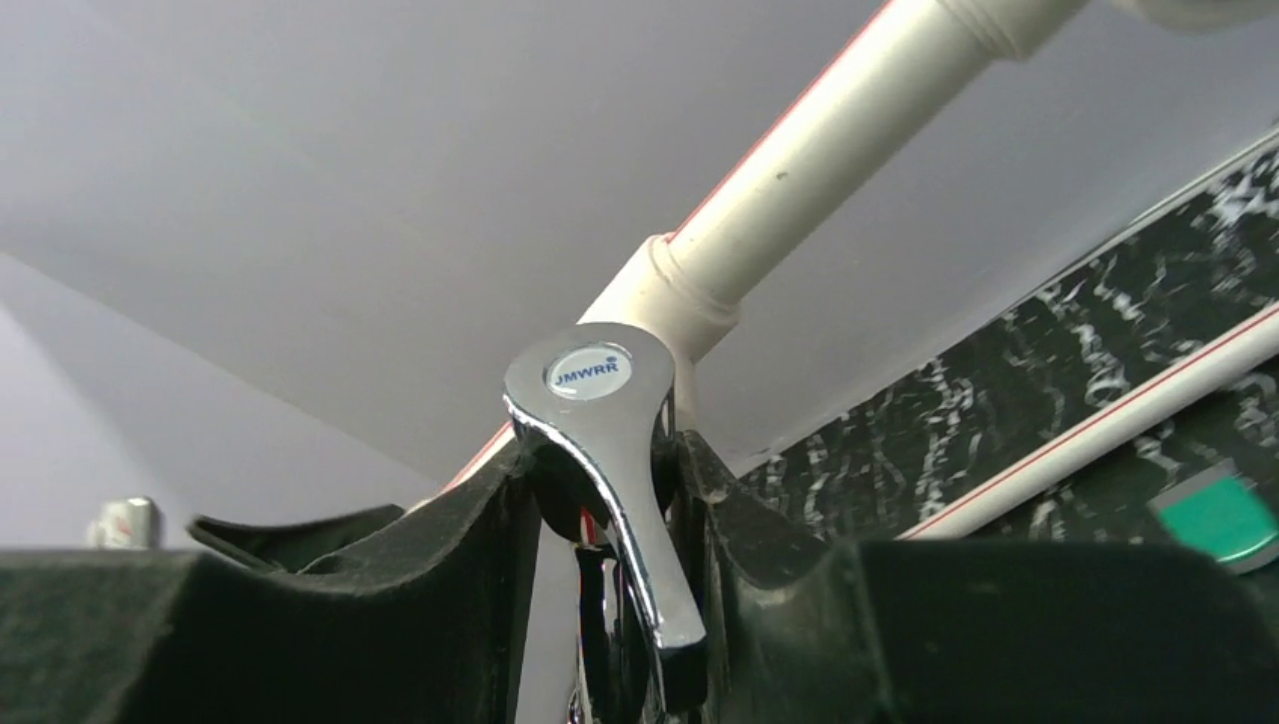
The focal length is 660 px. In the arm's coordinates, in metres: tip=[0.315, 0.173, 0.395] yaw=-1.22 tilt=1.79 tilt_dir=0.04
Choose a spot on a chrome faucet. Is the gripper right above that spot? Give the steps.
Chrome faucet: pixel (593, 395)
Where the gripper would land: (606, 445)
Error right in the image ~ 0.012 m
Error up in the image ~ -0.005 m, ignoring height (the point only appears above the landing spot because of the viewpoint)
Image right, in the arm's axes = (cos(yaw), sin(yaw)) = (cos(-1.22), sin(-1.22)) = (0.344, -0.939)
Image up, in the arm's axes = (-sin(yaw), cos(yaw)) = (0.939, 0.344)
Move = error right * image right + error up * image up = 0.012 * (0.344, -0.939) + (-0.005) * (0.939, 0.344) = (-0.001, -0.013) m
Goal = tip + move = (0.315, 0.173) + (-0.001, -0.013) = (0.314, 0.160) m
Length of the move = sqrt((-0.001)**2 + (-0.013)**2) = 0.013 m
Lined up (within 0.02 m)? 0.013 < 0.02, so yes
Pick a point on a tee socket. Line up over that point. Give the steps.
Tee socket: pixel (667, 297)
Where the gripper would land: (606, 445)
Error right in the image ~ 0.029 m
Error up in the image ~ 0.029 m
Image right, in the arm's axes = (cos(yaw), sin(yaw)) = (cos(-1.22), sin(-1.22)) = (0.344, -0.939)
Image up, in the arm's axes = (-sin(yaw), cos(yaw)) = (0.939, 0.344)
Move = error right * image right + error up * image up = 0.029 * (0.344, -0.939) + 0.029 * (0.939, 0.344) = (0.037, -0.017) m
Goal = tip + move = (0.315, 0.173) + (0.037, -0.017) = (0.352, 0.156) m
Length of the move = sqrt(0.037**2 + (-0.017)**2) = 0.041 m
Lined up before moving (within 0.02 m)? 0.041 >= 0.02, so no
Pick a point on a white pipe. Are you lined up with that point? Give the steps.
White pipe: pixel (845, 136)
Where the gripper would land: (606, 445)
Error right in the image ~ 0.083 m
Error up in the image ~ 0.022 m
Image right, in the arm's axes = (cos(yaw), sin(yaw)) = (cos(-1.22), sin(-1.22)) = (0.344, -0.939)
Image up, in the arm's axes = (-sin(yaw), cos(yaw)) = (0.939, 0.344)
Move = error right * image right + error up * image up = 0.083 * (0.344, -0.939) + 0.022 * (0.939, 0.344) = (0.049, -0.070) m
Goal = tip + move = (0.315, 0.173) + (0.049, -0.070) = (0.364, 0.103) m
Length of the move = sqrt(0.049**2 + (-0.070)**2) = 0.085 m
Lined up (within 0.02 m)? 0.085 >= 0.02, so no
